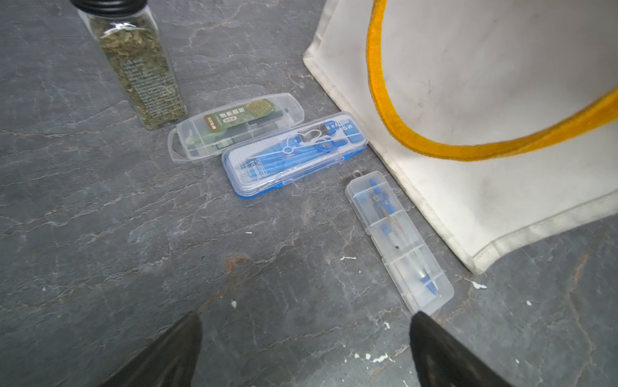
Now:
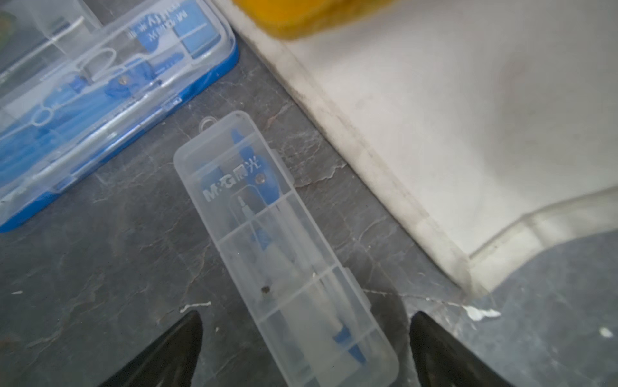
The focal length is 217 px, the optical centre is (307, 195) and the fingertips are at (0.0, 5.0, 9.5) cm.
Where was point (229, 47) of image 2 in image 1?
[365, 144]
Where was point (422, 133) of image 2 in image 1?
[449, 199]
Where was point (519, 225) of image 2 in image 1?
[490, 245]
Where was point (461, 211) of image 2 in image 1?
[466, 236]
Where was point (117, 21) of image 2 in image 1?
[318, 120]
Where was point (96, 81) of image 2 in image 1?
[309, 141]
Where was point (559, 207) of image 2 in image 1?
[504, 237]
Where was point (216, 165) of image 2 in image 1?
[366, 192]
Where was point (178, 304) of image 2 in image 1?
[339, 255]
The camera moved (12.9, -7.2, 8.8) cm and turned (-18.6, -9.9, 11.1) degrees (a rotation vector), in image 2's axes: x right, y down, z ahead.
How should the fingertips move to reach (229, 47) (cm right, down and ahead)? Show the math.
Match in image 1: (365, 144)
Lens distortion: small
With the camera's turn undone = (365, 144) rotated by (18.6, 9.9, -11.1) degrees = (399, 36)
Parallax in x = 399 - 229 = 170 px
Pixels from centre = 399 - 307 = 92 px
Depth = (focal length * move right - pixels from centre * move ahead) / parallax = (217 * 12.9 - 92 * 8.8) / 170 = (2799.3 - 809.6) / 170 = 1989.7 / 170 = 11.7 cm
Right of the camera ~ -4.2 cm
Down from the camera ~ -7.5 cm
Offset = (right, down, depth) - fingertips = (-4.2, -7.5, 11.7) - (0.0, 5.0, 9.5) = (-4.2, -12.5, 2.2) cm
Between the fingers? no
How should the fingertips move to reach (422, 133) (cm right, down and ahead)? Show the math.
Match in image 1: (449, 199)
Lens distortion: small
With the camera's turn undone = (449, 199) rotated by (18.6, 9.9, -11.1) degrees = (515, 82)
Parallax in x = 515 - 422 = 93 px
Pixels from centre = 515 - 307 = 208 px
Depth = (focal length * move right - pixels from centre * move ahead) / parallax = (217 * 12.9 - 208 * 8.8) / 93 = (2799.3 - 1830.4) / 93 = 968.9 / 93 = 10.4 cm
Right of the camera ~ 5.6 cm
Down from the camera ~ -2.8 cm
Offset = (right, down, depth) - fingertips = (5.6, -2.8, 10.4) - (0.0, 5.0, 9.5) = (5.6, -7.8, 0.9) cm
Between the fingers? no
